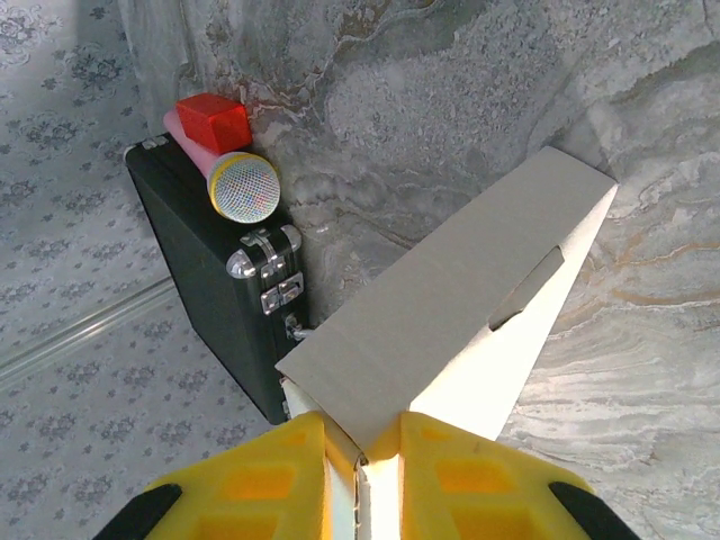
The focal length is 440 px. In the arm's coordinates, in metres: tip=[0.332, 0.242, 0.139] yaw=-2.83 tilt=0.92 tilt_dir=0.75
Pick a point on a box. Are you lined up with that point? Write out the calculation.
Box: pixel (451, 304)
Spot straight below the gripper: (471, 347)
Error right in the picture: about -0.008 m
Error up in the picture: about 0.007 m
Picture right, in the arm's axes = (cos(yaw), sin(yaw)) = (cos(-2.83), sin(-2.83)) = (-0.952, -0.307)
Picture up, in the arm's axes = (-sin(yaw), cos(yaw)) = (0.307, -0.952)
Move = error right * picture right + error up * picture up = -0.008 * (-0.952, -0.307) + 0.007 * (0.307, -0.952) = (0.010, -0.004) m
Target = tip + move = (0.332, 0.242) + (0.010, -0.004) = (0.342, 0.238) m
Length of the move = sqrt(0.010^2 + (-0.004)^2) = 0.011 m
Lined up (within 0.02 m)? 0.011 < 0.02, so yes
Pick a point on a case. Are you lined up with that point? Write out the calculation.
Case: pixel (215, 293)
Spot straight below the gripper: (471, 347)
Error right in the picture: about -0.259 m
Error up in the picture: about -0.202 m (measured parallel to the ground, though from here the point appears above the landing spot)
Picture right, in the arm's axes = (cos(yaw), sin(yaw)) = (cos(-2.83), sin(-2.83)) = (-0.952, -0.307)
Picture up, in the arm's axes = (-sin(yaw), cos(yaw)) = (0.307, -0.952)
Move = error right * picture right + error up * picture up = -0.259 * (-0.952, -0.307) + (-0.202) * (0.307, -0.952) = (0.185, 0.272) m
Target = tip + move = (0.332, 0.242) + (0.185, 0.272) = (0.517, 0.514) m
Length of the move = sqrt(0.185^2 + 0.272^2) = 0.329 m
Lined up (within 0.02 m)? 0.329 >= 0.02, so no
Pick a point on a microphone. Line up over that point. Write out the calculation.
Microphone: pixel (231, 174)
Spot straight below the gripper: (471, 347)
Error right in the picture: about -0.234 m
Error up in the picture: about -0.080 m (measured parallel to the ground, though from here the point appears above the landing spot)
Picture right, in the arm's axes = (cos(yaw), sin(yaw)) = (cos(-2.83), sin(-2.83)) = (-0.952, -0.307)
Picture up, in the arm's axes = (-sin(yaw), cos(yaw)) = (0.307, -0.952)
Move = error right * picture right + error up * picture up = -0.234 * (-0.952, -0.307) + (-0.080) * (0.307, -0.952) = (0.198, 0.148) m
Target = tip + move = (0.332, 0.242) + (0.198, 0.148) = (0.530, 0.390) m
Length of the move = sqrt(0.198^2 + 0.148^2) = 0.247 m
Lined up before the move (within 0.02 m)? 0.247 >= 0.02, so no
